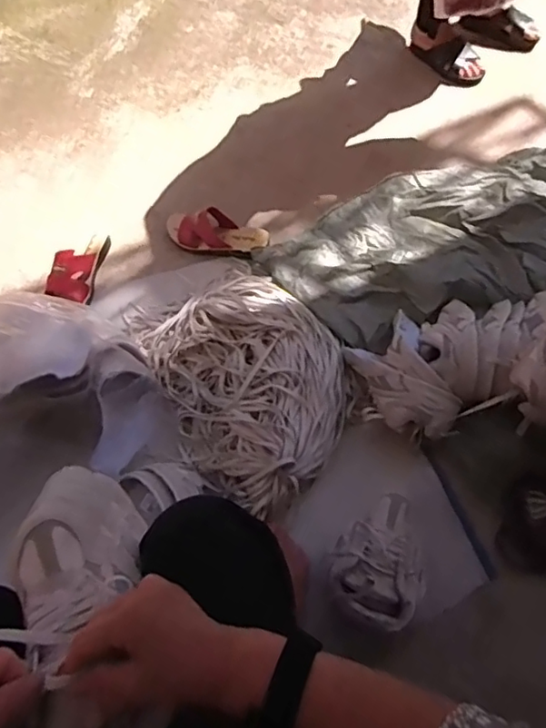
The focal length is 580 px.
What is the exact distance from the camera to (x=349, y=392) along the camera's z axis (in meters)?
1.02

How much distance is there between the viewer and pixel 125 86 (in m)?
1.50

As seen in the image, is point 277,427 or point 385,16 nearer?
point 277,427

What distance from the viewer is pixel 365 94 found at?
1.45m

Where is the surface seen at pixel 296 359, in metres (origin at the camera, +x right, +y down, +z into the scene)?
(0.040, -0.009, 0.994)

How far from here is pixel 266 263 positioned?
1173 millimetres

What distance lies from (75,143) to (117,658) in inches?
50.81

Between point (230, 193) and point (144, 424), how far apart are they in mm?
592

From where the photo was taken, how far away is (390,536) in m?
0.86

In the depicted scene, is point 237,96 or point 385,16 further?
point 385,16

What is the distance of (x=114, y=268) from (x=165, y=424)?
399 mm

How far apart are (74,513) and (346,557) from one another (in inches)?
16.69

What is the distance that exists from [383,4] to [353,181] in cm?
69.1

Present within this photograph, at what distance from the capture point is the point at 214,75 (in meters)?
1.52

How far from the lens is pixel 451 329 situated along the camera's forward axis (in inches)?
38.75

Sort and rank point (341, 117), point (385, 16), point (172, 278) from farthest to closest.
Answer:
point (385, 16) → point (341, 117) → point (172, 278)

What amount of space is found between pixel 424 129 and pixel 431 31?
27.2 centimetres

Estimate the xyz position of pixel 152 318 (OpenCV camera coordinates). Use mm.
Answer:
(-238, -91, 1138)

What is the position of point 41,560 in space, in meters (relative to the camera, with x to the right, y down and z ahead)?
(-0.201, 0.170, 0.507)

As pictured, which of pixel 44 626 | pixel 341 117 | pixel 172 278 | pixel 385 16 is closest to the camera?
pixel 44 626

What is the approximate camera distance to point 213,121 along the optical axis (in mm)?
1429

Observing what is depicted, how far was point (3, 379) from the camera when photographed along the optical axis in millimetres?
853

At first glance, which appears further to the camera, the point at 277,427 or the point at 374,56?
the point at 374,56
